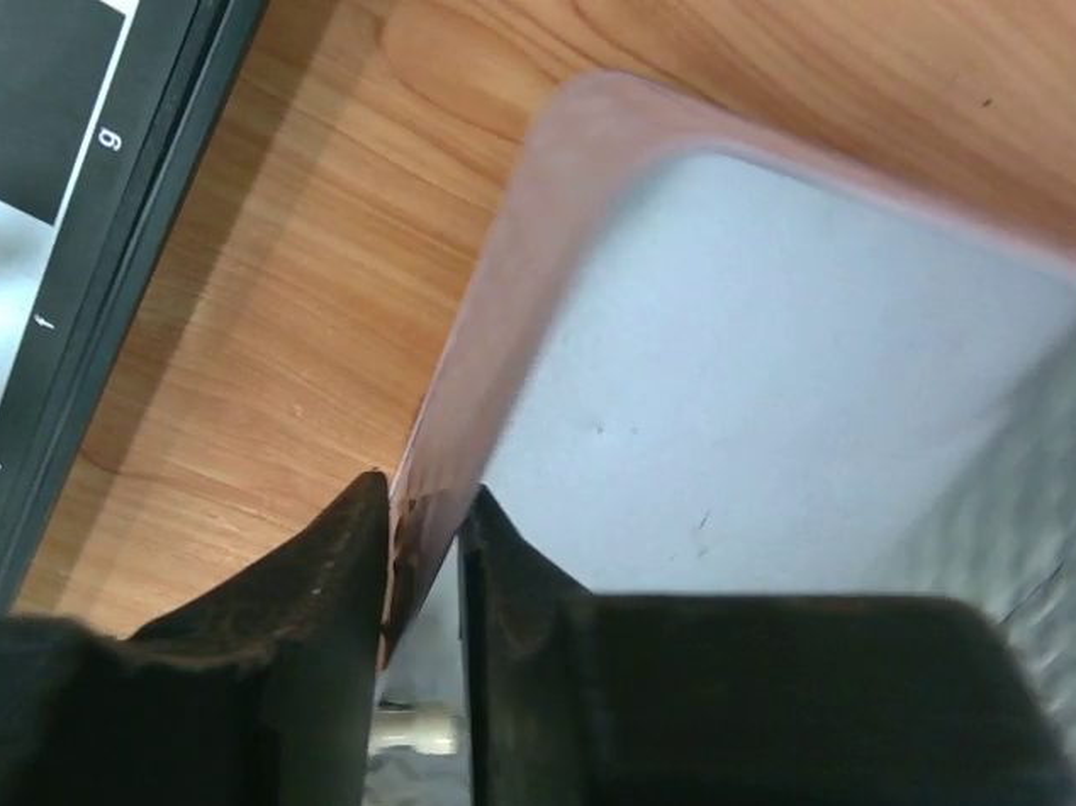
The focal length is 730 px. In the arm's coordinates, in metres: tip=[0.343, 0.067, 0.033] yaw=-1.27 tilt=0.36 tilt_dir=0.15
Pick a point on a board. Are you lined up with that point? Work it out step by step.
Board: at (9, 114)
Going straight down, the gripper lands at: (419, 458)
Error right in the image ≈ -0.058 m
Error up in the image ≈ 0.075 m
Image right, in the arm's axes = (cos(yaw), sin(yaw)) = (cos(-1.27), sin(-1.27)) = (0.296, -0.955)
Image up, in the arm's axes = (-sin(yaw), cos(yaw)) = (0.955, 0.296)
Move = error right · image right + error up · image up = -0.058 · (0.296, -0.955) + 0.075 · (0.955, 0.296) = (0.054, 0.078) m
New position = tip + move = (0.343, 0.067) + (0.054, 0.078) = (0.397, 0.145) m
Length of the move = √(0.054² + 0.078²) = 0.095 m
Lined up (within 0.02 m)? 0.095 ≥ 0.02, so no
